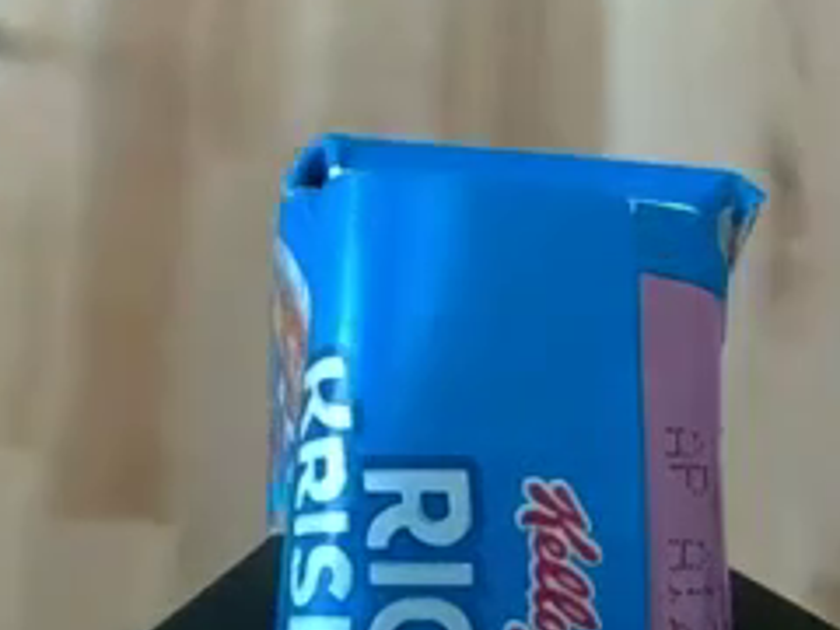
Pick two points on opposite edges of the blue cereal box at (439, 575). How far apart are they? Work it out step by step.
True span ≈ 3.1 cm
Opposite edges: (281, 575), (726, 575)
Span in pixels = 726 - 281 = 445 px
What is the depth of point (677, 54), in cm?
34.9
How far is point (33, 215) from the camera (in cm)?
36.5
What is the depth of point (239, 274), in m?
0.354
